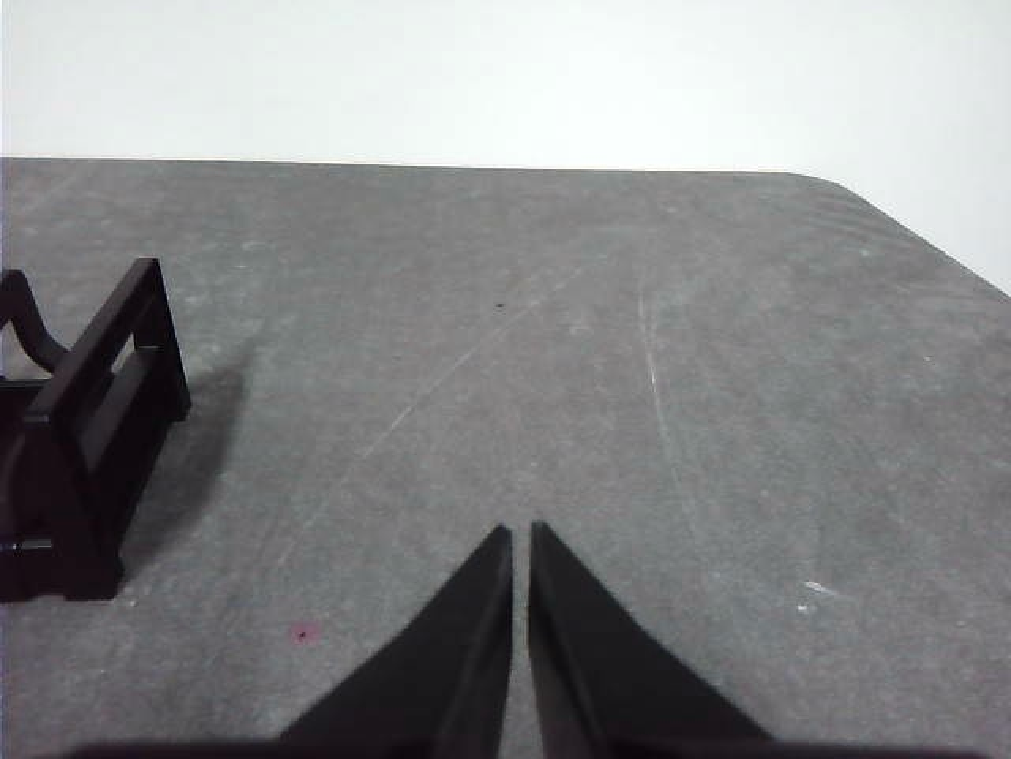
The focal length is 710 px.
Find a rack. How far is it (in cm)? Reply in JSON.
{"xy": [79, 445], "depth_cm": 23.1}
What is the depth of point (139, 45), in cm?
60.5
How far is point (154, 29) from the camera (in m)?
0.60
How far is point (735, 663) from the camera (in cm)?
24.5
